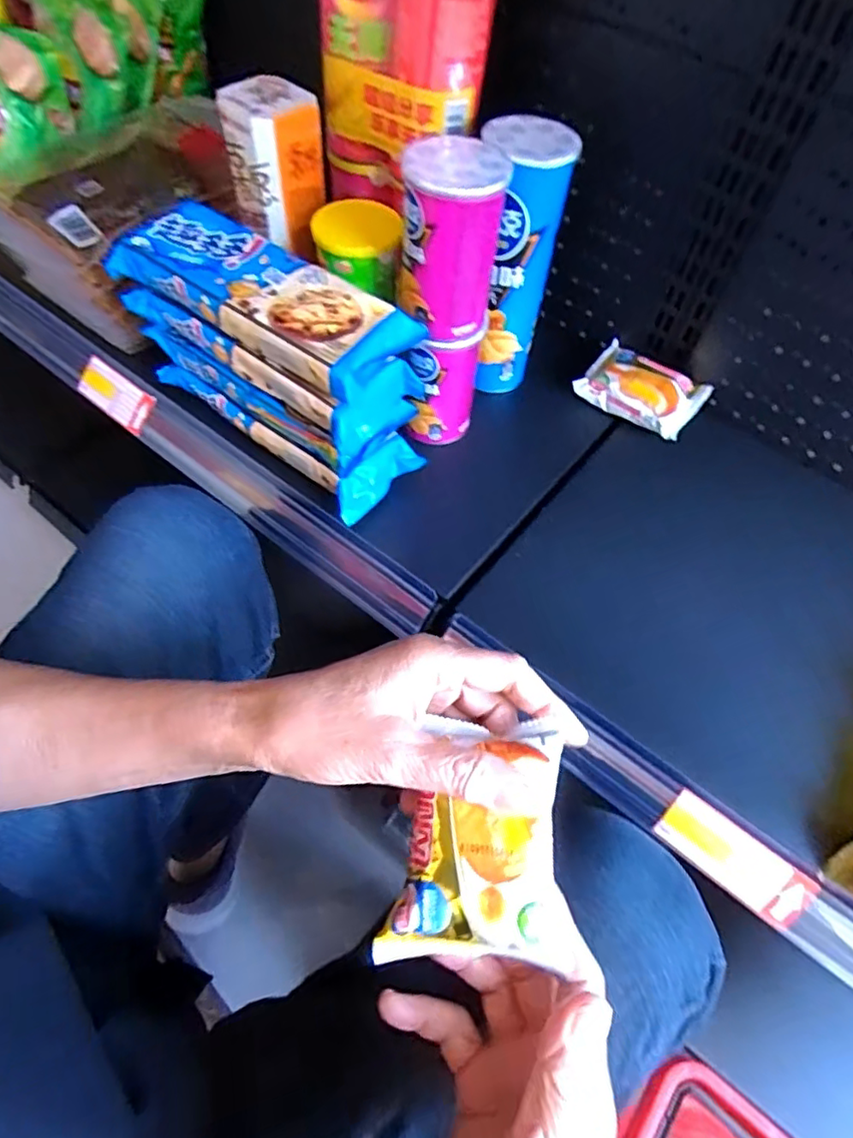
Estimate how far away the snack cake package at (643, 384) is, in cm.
59.1
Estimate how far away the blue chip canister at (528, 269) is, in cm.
52.8
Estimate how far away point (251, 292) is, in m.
0.42
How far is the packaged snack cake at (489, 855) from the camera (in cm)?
27.3
